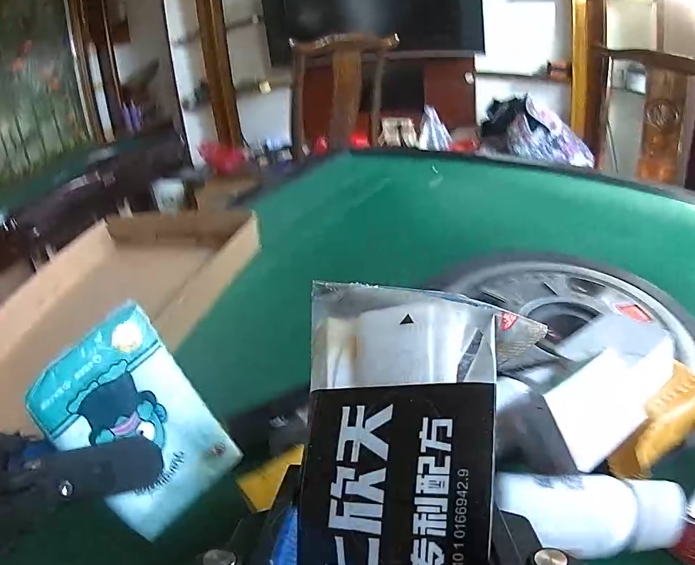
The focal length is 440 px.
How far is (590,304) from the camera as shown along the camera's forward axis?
27.9 cm

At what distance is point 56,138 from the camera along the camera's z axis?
8.438 feet

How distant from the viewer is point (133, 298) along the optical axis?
1.148 feet

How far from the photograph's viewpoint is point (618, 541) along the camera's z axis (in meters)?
0.114

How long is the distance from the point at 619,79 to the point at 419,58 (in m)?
1.023

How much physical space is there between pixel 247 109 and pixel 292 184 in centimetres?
253.1

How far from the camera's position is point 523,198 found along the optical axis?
47.9cm

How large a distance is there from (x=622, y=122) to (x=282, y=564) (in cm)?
227.5

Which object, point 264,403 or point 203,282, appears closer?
point 264,403

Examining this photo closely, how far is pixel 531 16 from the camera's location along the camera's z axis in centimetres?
177.2

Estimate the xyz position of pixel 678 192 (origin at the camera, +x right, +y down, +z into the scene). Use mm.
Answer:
(473, -158, 504)

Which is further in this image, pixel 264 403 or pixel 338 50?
pixel 338 50

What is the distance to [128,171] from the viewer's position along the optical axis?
1.606 metres

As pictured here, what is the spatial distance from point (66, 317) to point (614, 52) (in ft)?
4.575

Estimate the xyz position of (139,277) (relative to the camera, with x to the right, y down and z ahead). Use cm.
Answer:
(-19.5, -1.1, 38.2)

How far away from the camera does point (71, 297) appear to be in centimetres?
37.2

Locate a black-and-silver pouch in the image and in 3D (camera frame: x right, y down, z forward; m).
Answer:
[400,507], at (0.011, 0.046, 0.081)
